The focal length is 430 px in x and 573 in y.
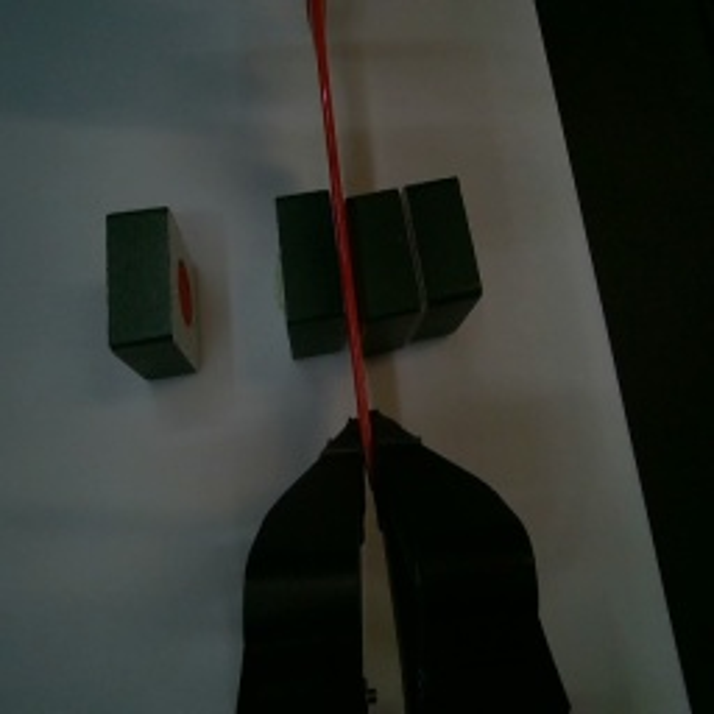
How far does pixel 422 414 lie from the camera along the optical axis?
0.573 feet

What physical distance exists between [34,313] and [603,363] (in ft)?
0.78

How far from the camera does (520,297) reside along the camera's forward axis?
0.19 meters

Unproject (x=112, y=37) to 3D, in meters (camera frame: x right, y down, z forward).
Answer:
(-0.111, -0.112, 0.193)

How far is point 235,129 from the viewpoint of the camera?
191 mm

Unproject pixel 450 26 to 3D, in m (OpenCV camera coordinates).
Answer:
(0.047, -0.127, 0.213)

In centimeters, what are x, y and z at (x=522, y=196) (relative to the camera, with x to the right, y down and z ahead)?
(7.7, -5.9, 19.9)

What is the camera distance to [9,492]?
0.15 metres

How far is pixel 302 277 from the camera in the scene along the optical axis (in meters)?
0.14

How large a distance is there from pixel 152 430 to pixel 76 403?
30 mm

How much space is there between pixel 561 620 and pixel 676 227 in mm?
152

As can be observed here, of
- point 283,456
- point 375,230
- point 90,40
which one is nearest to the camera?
point 375,230

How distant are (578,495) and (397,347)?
3.44 inches

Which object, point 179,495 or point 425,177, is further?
point 425,177

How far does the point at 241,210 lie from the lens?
184 mm

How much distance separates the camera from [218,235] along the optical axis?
0.592 feet

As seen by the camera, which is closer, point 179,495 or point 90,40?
point 179,495

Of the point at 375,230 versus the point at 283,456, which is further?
the point at 283,456

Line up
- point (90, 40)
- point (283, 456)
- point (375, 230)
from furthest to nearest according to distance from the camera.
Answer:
point (90, 40), point (283, 456), point (375, 230)

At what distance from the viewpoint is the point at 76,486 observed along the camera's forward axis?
6.19 inches

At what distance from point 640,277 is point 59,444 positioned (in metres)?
0.25

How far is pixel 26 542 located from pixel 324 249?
0.13m

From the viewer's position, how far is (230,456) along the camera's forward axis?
0.17 m
